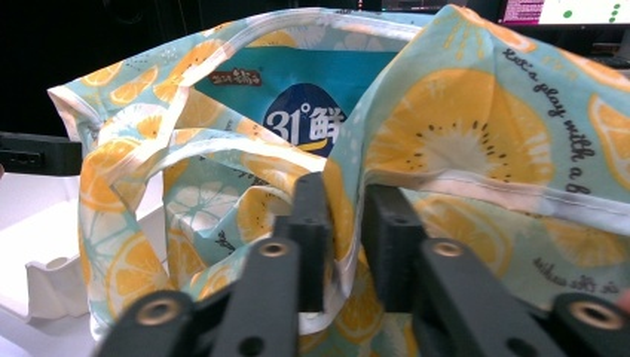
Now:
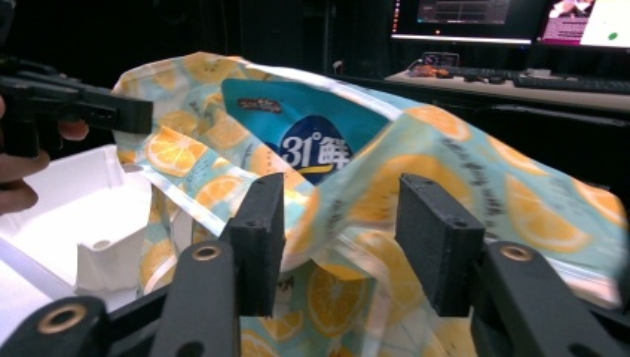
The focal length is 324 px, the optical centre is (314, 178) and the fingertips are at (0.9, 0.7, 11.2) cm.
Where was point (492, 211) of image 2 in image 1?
[579, 153]
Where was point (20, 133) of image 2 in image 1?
out of view
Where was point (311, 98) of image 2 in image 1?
[296, 62]
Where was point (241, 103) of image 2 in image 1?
[213, 77]
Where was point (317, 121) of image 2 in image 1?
[305, 90]
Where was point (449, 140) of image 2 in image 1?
[511, 50]
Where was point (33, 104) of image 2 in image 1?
out of view
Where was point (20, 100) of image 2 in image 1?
out of view
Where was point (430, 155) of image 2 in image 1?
[486, 71]
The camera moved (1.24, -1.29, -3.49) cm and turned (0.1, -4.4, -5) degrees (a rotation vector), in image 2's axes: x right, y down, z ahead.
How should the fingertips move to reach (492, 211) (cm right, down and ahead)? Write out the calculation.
Match in image 1: (579, 153)
Lens distortion: small
With the camera's turn undone = (579, 153) rotated by (-0.1, 4.4, 5) degrees = (625, 178)
Shift in x = 625 - 492 = 133 px
Pixels from centre = 625 - 314 = 311 px
Depth = (focal length × move right - pixels from centre × move ahead) / shift = (324 × 1.24 - 311 × (-3.49)) / 133 = (401.76 - (-1085.39)) / 133 = 1487.15 / 133 = 11.2 cm
Right of the camera = (x - centre x) × depth / focal length = (492 - 314) × 11.2 / 324 = 6.2 cm
Down from the camera = (y - centre y) × depth / focal length = (211 - 178) × 11.2 / 324 = 1.1 cm
From the fingertips = (right, down, depth) - fingertips = (6.2, 1.1, 11.2) - (0.9, 0.7, 11.2) = (5.3, 0.4, 0.0) cm
Between the fingers? no
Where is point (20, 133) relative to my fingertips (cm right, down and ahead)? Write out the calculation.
Match in image 1: out of view, so can't triangulate
Depth ≈ 21.1 cm
Right of the camera ≈ -19.4 cm
Down from the camera ≈ -3.0 cm
From the fingertips = (right, down, depth) - fingertips = (-19.4, -3.0, 21.1) - (0.9, 0.7, 11.2) = (-20.3, -3.7, 9.9) cm
Between the fingers? no
